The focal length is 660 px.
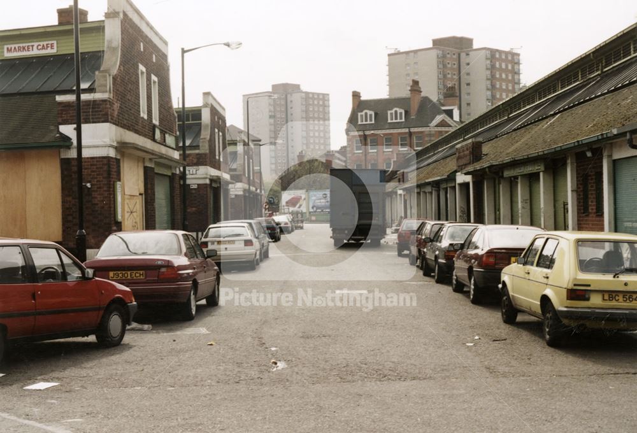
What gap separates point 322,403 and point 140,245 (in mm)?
6531

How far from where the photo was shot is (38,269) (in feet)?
26.1

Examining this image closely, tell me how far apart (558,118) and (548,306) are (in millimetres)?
15060

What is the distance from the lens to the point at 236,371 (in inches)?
287

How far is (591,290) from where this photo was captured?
26.7ft

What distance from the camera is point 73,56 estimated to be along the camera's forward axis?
28.4 meters

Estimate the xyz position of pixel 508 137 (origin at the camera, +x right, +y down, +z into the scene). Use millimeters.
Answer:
(8139, -3367, 28172)

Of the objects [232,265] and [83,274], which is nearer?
[83,274]

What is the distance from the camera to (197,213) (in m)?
43.8

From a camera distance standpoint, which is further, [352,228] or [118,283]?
[352,228]

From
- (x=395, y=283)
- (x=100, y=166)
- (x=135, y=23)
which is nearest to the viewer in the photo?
(x=395, y=283)

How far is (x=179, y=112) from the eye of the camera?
157 feet

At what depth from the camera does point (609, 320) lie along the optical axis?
26.4 feet

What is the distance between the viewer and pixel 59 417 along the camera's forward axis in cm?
552

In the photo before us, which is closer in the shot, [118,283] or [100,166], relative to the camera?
[118,283]

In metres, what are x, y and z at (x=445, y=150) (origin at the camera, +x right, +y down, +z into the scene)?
(9.40, -4.88, 48.69)

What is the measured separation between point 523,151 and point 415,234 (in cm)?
555

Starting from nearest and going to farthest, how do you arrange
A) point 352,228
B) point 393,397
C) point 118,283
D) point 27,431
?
point 27,431
point 393,397
point 118,283
point 352,228

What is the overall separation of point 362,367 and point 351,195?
25.1m

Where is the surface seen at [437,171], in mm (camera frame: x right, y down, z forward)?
(7169, -2710, 39719)

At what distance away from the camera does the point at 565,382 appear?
663 cm

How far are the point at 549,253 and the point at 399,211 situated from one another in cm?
5837

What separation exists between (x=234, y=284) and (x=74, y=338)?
301 inches
